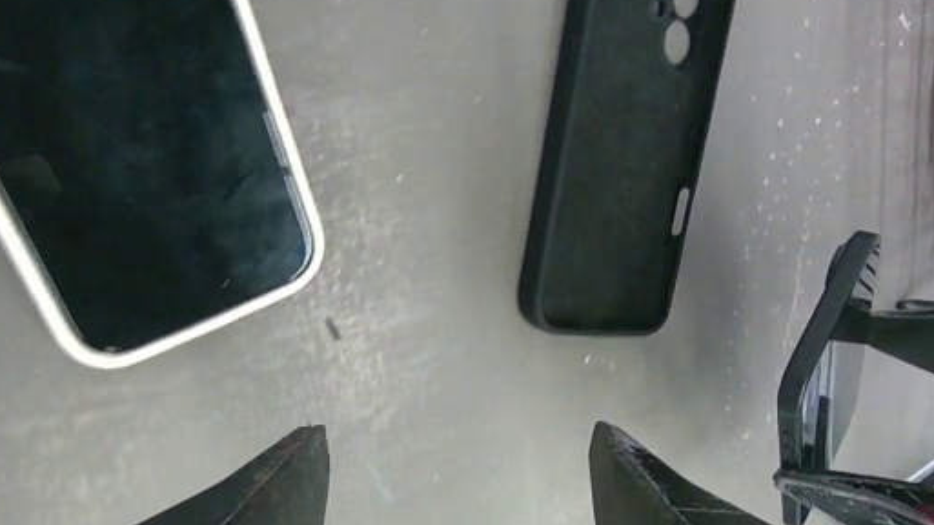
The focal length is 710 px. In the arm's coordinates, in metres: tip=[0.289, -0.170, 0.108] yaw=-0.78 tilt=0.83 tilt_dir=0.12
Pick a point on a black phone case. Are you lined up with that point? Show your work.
Black phone case: at (630, 113)
Where the gripper would land if lowered straight down: (292, 353)
Gap right in the image ≈ 0.138 m
Gap up in the image ≈ 0.076 m
Image right, in the arm's axes = (cos(yaw), sin(yaw)) = (cos(-0.78), sin(-0.78)) = (0.711, -0.703)
Image up, in the arm's axes = (-sin(yaw), cos(yaw)) = (0.703, 0.711)
Move = gap right × image right + gap up × image up = 0.138 × (0.711, -0.703) + 0.076 × (0.703, 0.711) = (0.152, -0.043) m
Goal = tip + move = (0.289, -0.170) + (0.152, -0.043) = (0.441, -0.213) m
Length of the move = √(0.152² + (-0.043)²) = 0.158 m
Lined up (within 0.02 m)? 0.158 ≥ 0.02, so no
